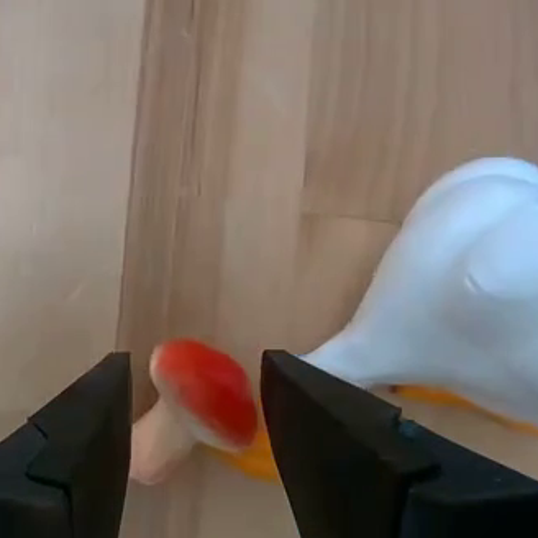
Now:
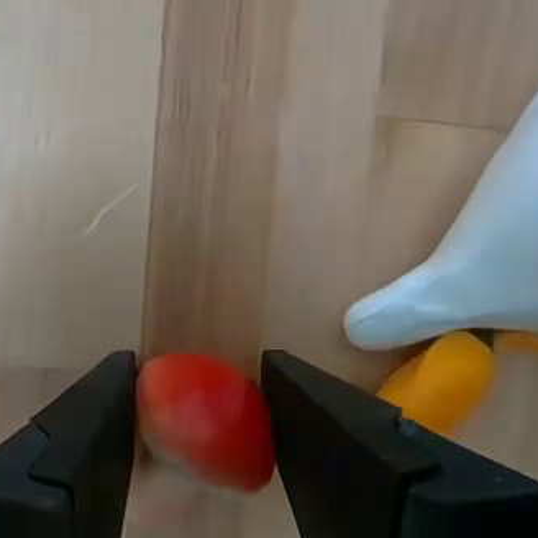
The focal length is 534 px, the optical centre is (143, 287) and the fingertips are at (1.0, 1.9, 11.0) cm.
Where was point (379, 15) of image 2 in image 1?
[301, 136]
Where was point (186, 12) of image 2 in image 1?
[150, 134]
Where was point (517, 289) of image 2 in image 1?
[406, 353]
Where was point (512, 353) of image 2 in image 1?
[415, 401]
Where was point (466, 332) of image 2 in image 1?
[375, 386]
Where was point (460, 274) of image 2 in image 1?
[363, 341]
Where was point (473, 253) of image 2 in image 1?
[371, 325]
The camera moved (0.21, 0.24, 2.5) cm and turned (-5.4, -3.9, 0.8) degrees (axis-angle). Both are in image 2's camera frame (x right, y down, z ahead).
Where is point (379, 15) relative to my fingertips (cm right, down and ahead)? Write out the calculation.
In image 1: (301, 136)
Lens distortion: small
Corrected for the turn = (301, 136) rotated by (5.4, 3.9, -0.8) degrees = (345, 73)
Shift in y = 73 − 15 = 58 px
Pixels from centre = 73 − 287 = -214 px
Depth = (focal length × move down − pixels from centre × move ahead) / shift = (534 × 0.24 − (-214) × 2.5) / 58 = (128.16 − (-535)) / 58 = 663.16 / 58 = 11.4 cm
Right of the camera = (x − centre x) × depth / focal length = (379 − 143) × 11.4 / 534 = 5.0 cm
Down from the camera = (y − centre y) × depth / focal length = (15 − 287) × 11.4 / 534 = -5.8 cm
From the fingertips = (right, down, depth) − fingertips = (5.0, -5.8, 11.4) − (1.0, 1.9, 11.0) = (4.0, -7.7, 0.4) cm
Would closing now pinch that exact spot? no
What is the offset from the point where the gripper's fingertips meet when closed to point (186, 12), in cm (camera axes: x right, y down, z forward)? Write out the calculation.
In image 1: (150, 134)
Lens distortion: small
Corrected for the turn = (150, 134) rotated by (5.4, 3.9, -0.8) degrees = (185, 77)
Shift in y = 77 − 12 = 65 px
Pixels from centre = 77 − 287 = -210 px
Depth = (focal length × move down − pixels from centre × move ahead) / shift = (534 × 0.24 − (-210) × 2.5) / 65 = (128.16 − (-525)) / 65 = 653.16 / 65 = 10.0 cm
Right of the camera = (x − centre x) × depth / focal length = (186 − 143) × 10.0 / 534 = 0.8 cm
Down from the camera = (y − centre y) × depth / focal length = (12 − 287) × 10.0 / 534 = -5.1 cm
From the fingertips = (right, down, depth) − fingertips = (0.8, -5.1, 10.0) − (1.0, 1.9, 11.0) = (-0.2, -7.0, -1.0) cm
Would closing now pinch that exact spot? no
